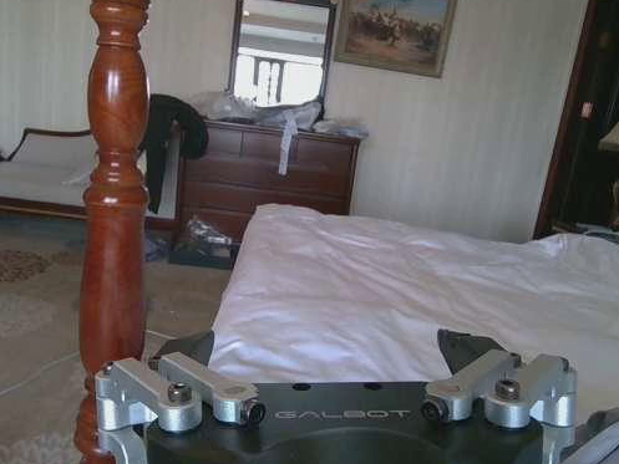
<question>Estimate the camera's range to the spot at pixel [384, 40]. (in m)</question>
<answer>3.560 metres from the camera.</answer>
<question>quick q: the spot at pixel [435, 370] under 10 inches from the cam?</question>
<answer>nope</answer>
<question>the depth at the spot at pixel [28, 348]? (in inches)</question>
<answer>About 71.8 inches from the camera.</answer>
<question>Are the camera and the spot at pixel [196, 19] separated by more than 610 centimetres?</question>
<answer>nope</answer>
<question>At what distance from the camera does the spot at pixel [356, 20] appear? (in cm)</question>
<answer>It's about 351.5 centimetres away.</answer>
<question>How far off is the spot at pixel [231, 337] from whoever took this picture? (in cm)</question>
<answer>Its depth is about 76.6 centimetres.</answer>
